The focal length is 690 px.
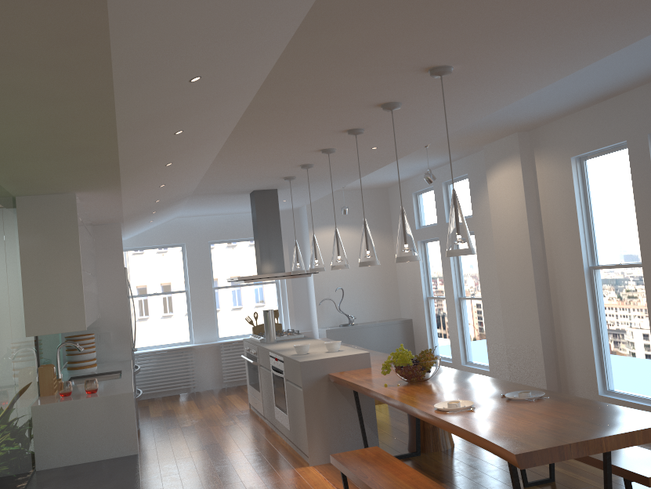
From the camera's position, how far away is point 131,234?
9.48m

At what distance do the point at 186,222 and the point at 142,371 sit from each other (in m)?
2.21

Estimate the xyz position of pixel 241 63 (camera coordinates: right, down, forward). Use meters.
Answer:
(-0.36, -0.78, 3.01)

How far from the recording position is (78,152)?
11.9ft

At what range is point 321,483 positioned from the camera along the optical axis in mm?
5078

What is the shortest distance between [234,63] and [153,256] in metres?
7.63

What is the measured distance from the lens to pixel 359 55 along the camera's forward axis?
3.27 meters

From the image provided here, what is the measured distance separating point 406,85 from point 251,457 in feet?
12.0

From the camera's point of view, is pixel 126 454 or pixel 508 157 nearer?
pixel 126 454

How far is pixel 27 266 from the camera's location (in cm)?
490

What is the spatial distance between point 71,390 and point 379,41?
354 centimetres

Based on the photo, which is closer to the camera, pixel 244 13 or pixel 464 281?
pixel 244 13

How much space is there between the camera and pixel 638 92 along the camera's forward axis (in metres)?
5.30

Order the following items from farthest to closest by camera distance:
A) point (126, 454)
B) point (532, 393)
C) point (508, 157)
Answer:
point (508, 157) → point (126, 454) → point (532, 393)

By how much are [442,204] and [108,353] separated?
14.3 ft

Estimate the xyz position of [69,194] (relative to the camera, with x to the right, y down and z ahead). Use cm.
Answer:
(-183, -36, 500)

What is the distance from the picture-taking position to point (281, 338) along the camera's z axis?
7.68 metres

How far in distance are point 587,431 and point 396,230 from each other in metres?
7.39

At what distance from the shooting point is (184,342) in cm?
1022

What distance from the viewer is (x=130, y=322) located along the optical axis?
7627mm

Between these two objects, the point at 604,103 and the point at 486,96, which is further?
the point at 604,103

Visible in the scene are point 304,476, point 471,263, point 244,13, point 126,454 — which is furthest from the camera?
point 471,263

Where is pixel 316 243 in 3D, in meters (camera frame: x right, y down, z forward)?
(-0.08, -0.01, 6.36)
